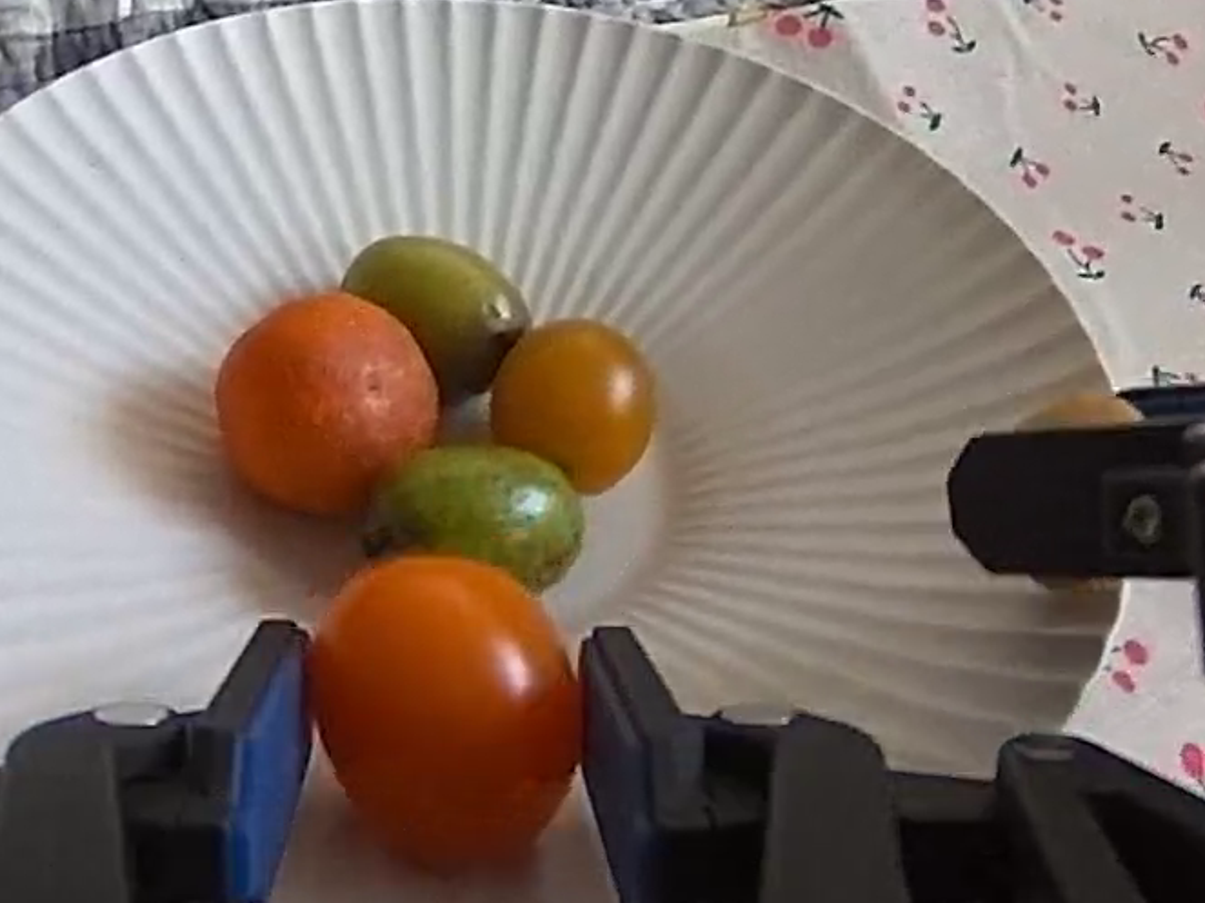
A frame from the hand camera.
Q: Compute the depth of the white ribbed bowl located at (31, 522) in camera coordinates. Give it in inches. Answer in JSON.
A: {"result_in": 7.9}
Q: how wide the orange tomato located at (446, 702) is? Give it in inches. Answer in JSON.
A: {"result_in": 1.1}
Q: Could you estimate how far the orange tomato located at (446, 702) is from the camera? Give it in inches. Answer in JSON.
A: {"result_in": 5.3}
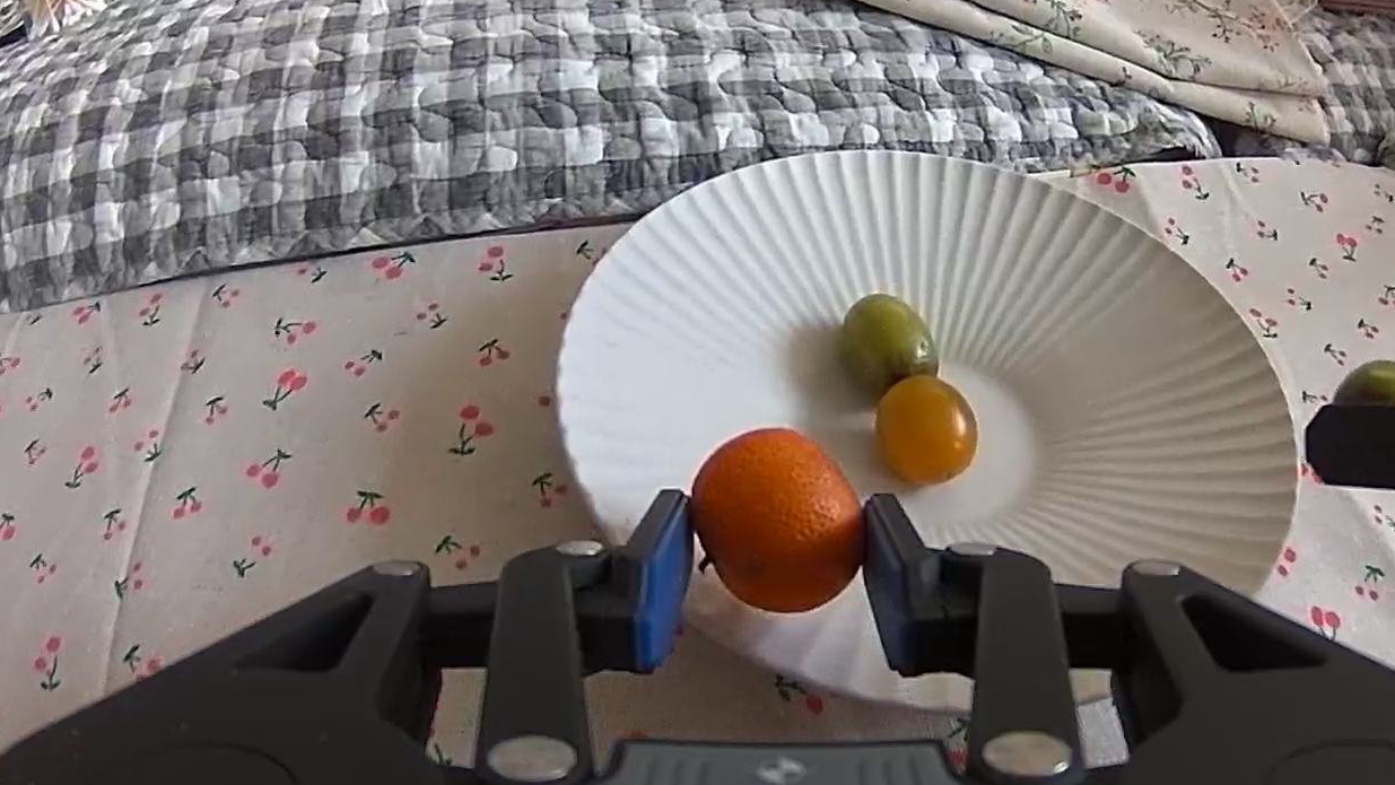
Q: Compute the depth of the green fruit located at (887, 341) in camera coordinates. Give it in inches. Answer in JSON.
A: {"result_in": 10.0}
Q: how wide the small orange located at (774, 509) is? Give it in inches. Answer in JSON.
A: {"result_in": 1.1}
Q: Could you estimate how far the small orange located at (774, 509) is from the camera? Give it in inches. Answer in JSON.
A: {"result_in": 5.4}
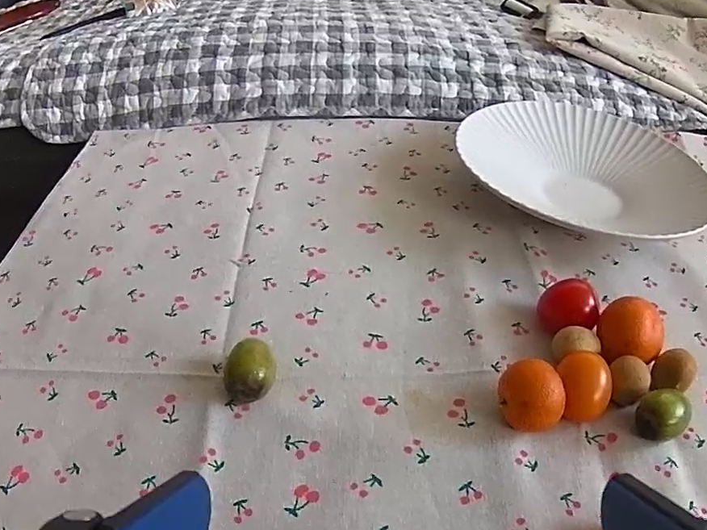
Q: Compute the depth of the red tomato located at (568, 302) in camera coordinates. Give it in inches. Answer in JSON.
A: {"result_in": 13.4}
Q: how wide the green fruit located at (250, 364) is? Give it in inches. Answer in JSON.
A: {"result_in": 1.1}
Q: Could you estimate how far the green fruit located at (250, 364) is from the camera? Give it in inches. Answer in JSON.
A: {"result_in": 11.7}
